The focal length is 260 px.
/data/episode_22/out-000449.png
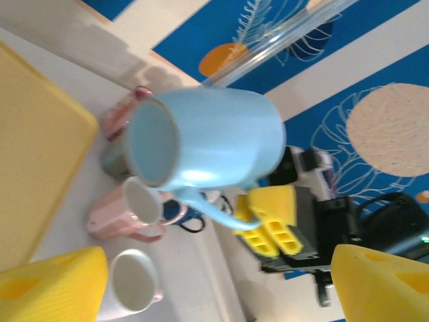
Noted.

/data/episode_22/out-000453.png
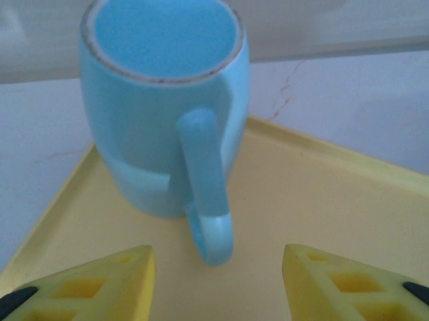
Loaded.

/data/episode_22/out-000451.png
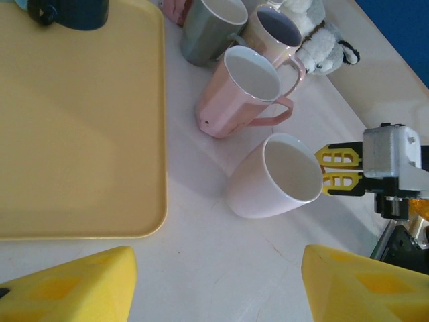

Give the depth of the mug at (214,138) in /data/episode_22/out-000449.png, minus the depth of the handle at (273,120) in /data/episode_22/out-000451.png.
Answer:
-21.0 centimetres.
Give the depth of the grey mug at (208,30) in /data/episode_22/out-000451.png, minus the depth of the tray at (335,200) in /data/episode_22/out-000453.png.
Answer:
18.9 centimetres.
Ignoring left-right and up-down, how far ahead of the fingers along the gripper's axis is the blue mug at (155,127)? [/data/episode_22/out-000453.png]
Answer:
Around 1.8 centimetres.
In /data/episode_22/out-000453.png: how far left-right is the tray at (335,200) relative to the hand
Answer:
Right: 8.2 centimetres.
